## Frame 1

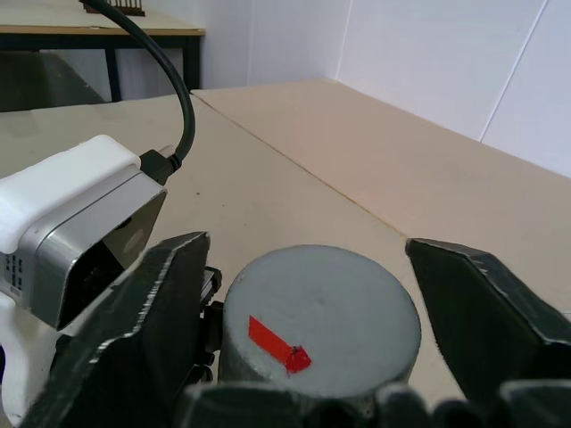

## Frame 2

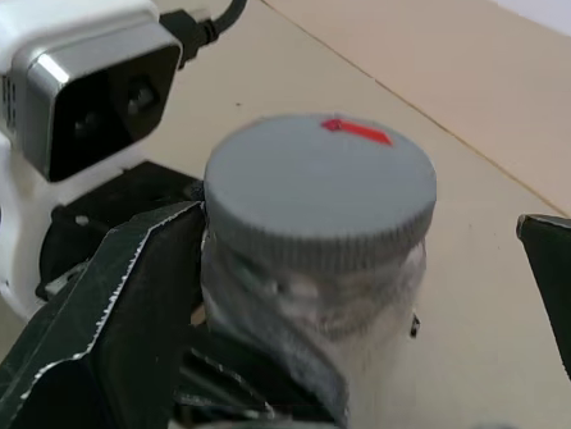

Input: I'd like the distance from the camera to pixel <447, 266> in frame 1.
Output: 8.3 centimetres
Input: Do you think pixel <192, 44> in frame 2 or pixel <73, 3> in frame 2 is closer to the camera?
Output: Pixel <73, 3> in frame 2
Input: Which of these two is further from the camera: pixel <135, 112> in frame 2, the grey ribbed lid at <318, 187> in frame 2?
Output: Pixel <135, 112> in frame 2
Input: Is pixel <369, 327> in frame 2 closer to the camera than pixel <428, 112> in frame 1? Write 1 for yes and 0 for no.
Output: 1
